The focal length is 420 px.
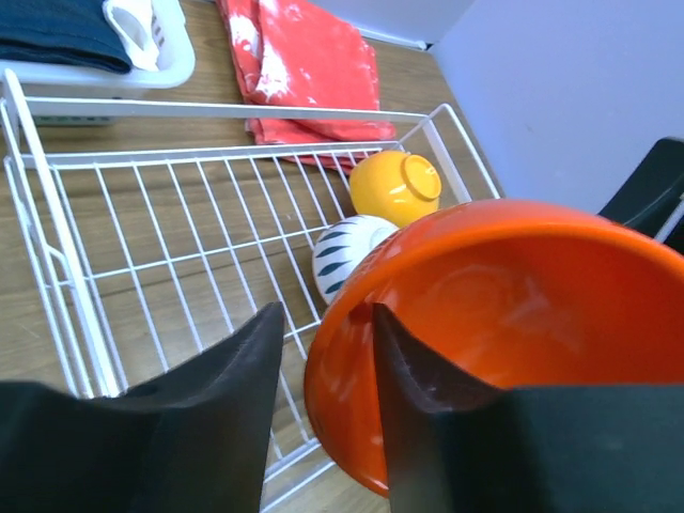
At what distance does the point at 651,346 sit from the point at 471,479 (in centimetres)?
11.9

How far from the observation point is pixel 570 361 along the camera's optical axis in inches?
6.09

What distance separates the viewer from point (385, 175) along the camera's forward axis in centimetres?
43.3

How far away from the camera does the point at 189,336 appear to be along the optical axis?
1.128 ft

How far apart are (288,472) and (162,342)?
0.491 feet

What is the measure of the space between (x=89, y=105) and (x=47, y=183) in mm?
89

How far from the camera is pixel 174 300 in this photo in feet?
1.141

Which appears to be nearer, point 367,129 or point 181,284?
point 181,284

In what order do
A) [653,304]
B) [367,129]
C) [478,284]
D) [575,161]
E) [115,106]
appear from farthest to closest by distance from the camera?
[575,161], [367,129], [115,106], [478,284], [653,304]

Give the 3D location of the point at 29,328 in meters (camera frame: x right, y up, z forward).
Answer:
(-0.216, -0.046, 0.283)

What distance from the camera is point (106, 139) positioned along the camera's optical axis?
0.366 metres

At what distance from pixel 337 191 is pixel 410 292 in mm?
364

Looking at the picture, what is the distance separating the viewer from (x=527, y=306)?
0.527 ft

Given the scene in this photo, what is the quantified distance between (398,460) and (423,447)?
0.085ft

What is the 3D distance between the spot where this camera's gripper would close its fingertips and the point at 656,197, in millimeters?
156

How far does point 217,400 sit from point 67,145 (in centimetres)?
36.3

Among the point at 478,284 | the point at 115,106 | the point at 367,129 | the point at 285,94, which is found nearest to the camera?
the point at 478,284

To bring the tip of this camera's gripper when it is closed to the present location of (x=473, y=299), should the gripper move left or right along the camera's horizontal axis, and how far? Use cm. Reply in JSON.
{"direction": "right", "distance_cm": 5.7}

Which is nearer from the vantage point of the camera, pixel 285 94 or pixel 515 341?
pixel 515 341

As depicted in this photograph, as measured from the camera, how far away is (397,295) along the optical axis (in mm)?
160

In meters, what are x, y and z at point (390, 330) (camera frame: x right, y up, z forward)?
(0.012, -0.019, 0.114)

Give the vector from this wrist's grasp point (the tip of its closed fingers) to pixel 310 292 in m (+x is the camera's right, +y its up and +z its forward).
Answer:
(-0.029, -0.013, 0.281)

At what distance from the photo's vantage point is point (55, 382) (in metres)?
0.280

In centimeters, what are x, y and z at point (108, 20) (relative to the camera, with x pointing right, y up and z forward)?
(-15.8, 16.1, 27.7)

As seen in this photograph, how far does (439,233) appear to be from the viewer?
9.9 cm

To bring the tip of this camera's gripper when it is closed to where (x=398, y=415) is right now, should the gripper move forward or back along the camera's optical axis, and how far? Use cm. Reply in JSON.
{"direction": "back", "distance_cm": 7.5}

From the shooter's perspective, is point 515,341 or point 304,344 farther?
point 304,344
